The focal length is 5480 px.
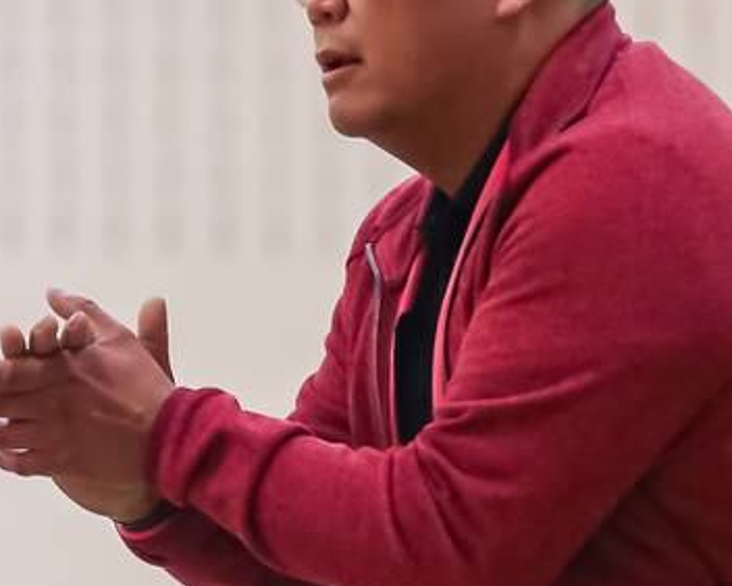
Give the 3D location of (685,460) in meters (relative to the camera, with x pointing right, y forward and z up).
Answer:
(0.25, 4.37, -0.13)

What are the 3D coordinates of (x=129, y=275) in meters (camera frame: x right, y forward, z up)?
(-0.86, 20.01, 0.06)

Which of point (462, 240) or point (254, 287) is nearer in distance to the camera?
point (462, 240)

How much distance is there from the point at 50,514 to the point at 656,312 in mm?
15518

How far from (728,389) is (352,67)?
53cm

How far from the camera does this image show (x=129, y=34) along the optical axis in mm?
20332

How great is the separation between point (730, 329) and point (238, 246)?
15.9 meters

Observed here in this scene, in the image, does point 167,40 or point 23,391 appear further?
point 167,40

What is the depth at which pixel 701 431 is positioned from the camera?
4.36m

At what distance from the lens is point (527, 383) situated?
4.26 metres

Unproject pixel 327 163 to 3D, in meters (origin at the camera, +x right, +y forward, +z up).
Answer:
(-0.14, 20.37, 0.48)

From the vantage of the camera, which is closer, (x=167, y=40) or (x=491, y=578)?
(x=491, y=578)

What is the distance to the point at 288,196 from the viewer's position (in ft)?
66.5

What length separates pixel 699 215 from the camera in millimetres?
4339

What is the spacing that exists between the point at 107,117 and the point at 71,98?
0.15 meters

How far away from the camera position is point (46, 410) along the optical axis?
452 centimetres

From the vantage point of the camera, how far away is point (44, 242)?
2000 cm

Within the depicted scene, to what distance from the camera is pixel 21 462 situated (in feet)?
15.2

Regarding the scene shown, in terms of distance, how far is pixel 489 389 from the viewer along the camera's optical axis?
169 inches

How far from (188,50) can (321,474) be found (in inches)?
633

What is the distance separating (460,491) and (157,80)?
1613 centimetres
